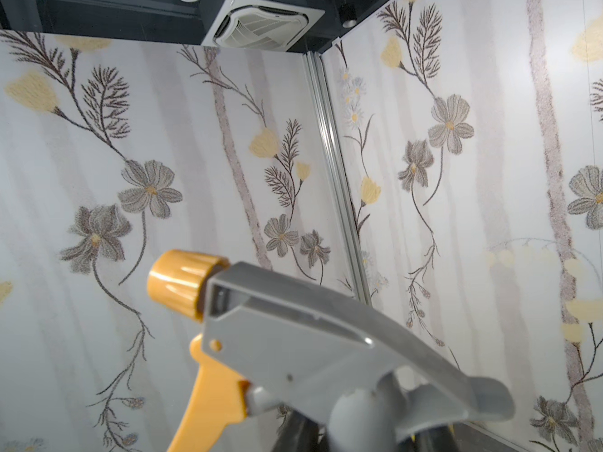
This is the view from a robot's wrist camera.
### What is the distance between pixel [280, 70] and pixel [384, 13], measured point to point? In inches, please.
Close to 11.5 inches.

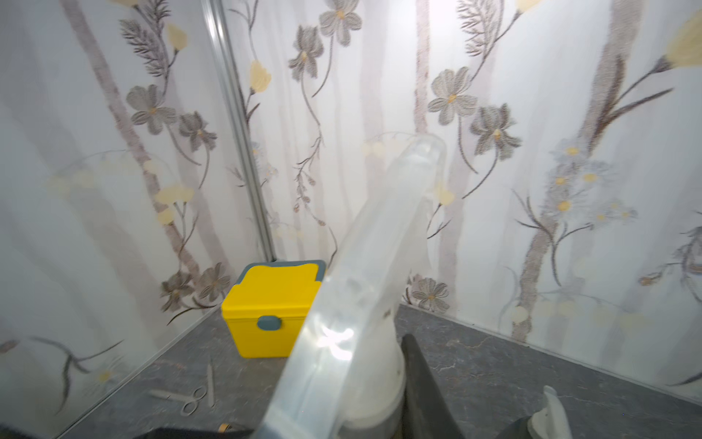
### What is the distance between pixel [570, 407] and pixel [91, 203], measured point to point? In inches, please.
Close to 39.6 inches.

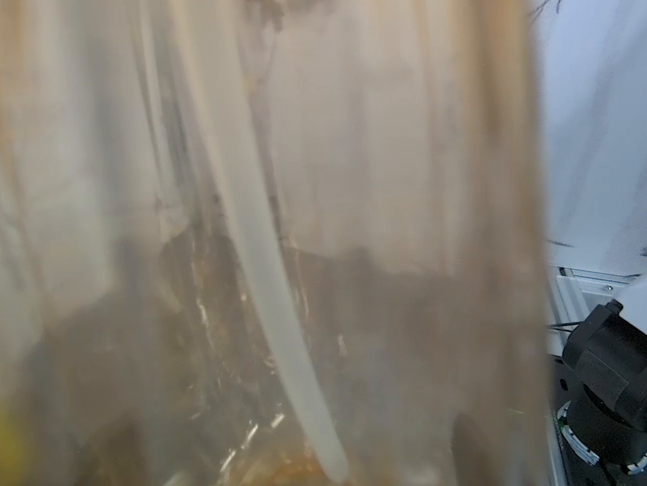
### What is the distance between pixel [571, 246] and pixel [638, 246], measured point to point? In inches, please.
Close to 3.5 inches.

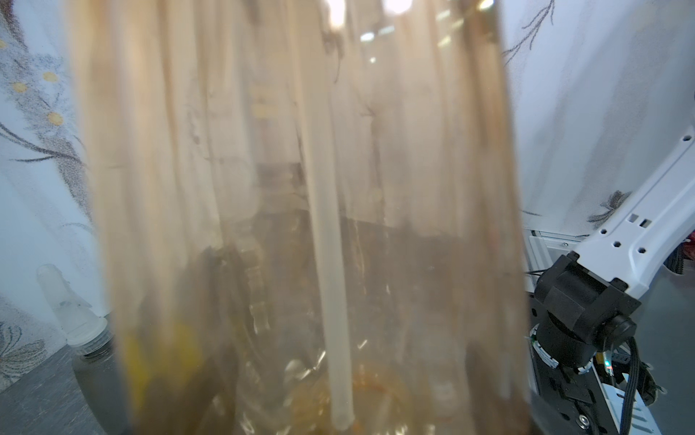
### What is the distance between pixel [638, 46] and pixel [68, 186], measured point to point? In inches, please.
Close to 40.5 inches.

